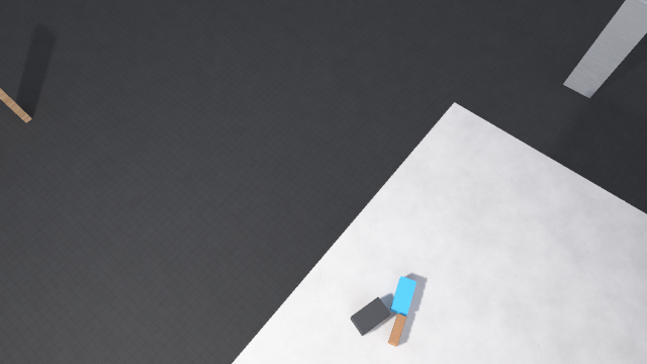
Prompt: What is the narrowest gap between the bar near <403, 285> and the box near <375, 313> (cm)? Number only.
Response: 0.7

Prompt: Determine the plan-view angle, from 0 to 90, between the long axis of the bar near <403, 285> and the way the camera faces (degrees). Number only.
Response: 22

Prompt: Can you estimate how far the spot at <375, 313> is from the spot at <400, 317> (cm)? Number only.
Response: 4.5

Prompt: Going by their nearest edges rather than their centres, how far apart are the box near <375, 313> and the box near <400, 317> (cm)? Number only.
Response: 1.2

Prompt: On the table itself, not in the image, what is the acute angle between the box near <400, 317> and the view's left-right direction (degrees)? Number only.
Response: 67

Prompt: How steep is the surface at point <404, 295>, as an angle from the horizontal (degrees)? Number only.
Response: 0

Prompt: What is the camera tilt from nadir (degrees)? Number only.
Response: 28

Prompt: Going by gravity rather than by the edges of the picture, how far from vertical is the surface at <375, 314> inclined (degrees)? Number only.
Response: 89

